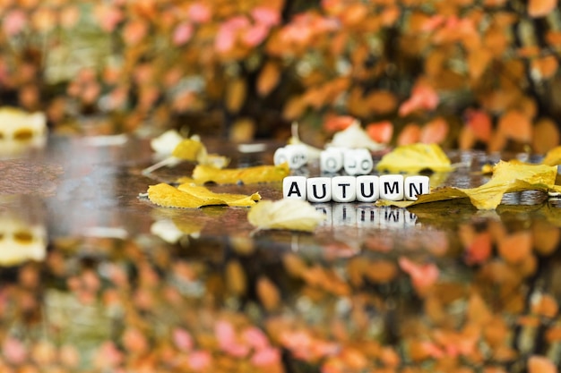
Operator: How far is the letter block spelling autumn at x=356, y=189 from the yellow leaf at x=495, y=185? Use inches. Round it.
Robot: around 2 in
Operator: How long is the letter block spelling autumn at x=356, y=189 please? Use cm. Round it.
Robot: around 6 cm
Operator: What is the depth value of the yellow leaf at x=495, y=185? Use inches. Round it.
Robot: around 22 in
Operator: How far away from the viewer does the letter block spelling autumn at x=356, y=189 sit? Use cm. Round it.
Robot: around 57 cm
